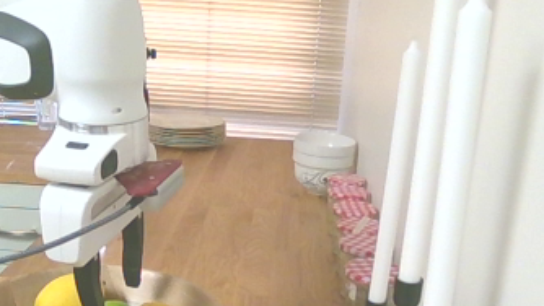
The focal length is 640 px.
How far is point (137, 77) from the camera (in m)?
0.60
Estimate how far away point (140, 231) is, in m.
0.74
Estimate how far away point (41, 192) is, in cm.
58.5
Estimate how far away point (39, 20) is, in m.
0.59
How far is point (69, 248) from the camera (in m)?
0.59
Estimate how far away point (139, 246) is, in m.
0.74
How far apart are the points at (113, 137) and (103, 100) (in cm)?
3.6
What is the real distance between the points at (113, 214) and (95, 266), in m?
0.06
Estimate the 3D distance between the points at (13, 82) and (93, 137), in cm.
9.2
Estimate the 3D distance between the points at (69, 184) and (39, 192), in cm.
2.8
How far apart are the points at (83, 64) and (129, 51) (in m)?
0.04
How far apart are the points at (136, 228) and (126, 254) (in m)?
0.04
